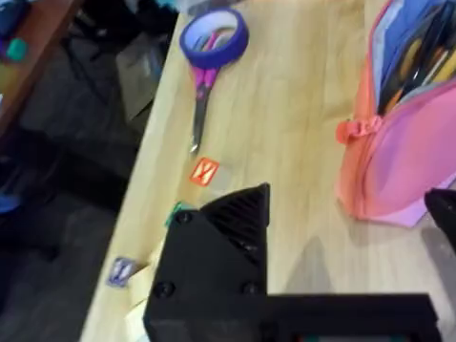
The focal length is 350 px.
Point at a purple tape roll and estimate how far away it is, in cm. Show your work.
Pixel: (220, 18)
Endpoints: (185, 53), (245, 24)
Span in the image = sqrt((245 - 185)^2 + (53 - 24)^2) = 67 px
Physical span: about 9.3 cm
Depth = focal length * physical span / span in the image = 350 * 9.3 / 67 = 48.6 cm
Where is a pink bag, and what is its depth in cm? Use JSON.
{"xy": [413, 147], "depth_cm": 25.9}
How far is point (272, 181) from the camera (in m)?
0.380
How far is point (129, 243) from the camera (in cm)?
43.0
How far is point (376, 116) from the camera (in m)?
0.255
